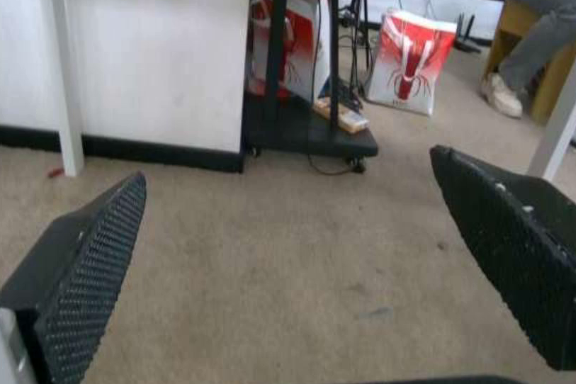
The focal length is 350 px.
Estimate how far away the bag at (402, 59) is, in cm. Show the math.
True span ~ 26.2 cm
Opposite edges: (378, 53), (441, 70)
Span in pixels = sqrt((441 - 378)**2 + (70 - 53)**2) = 65 px
Distance = focal length * true span / span in pixels = 350 * 26.2 / 65 = 141.1 cm
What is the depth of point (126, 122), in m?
0.931
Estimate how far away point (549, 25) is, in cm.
150.2
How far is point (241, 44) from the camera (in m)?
0.869
